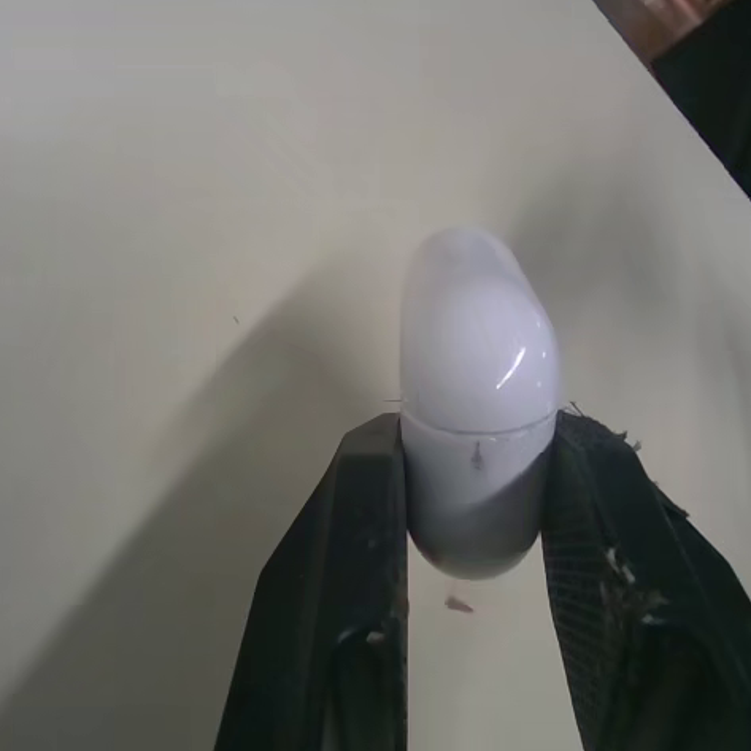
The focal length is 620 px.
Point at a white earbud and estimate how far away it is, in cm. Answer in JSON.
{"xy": [480, 369], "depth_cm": 7.2}
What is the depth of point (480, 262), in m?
0.080
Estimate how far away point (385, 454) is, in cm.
7.5
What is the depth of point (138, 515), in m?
0.106
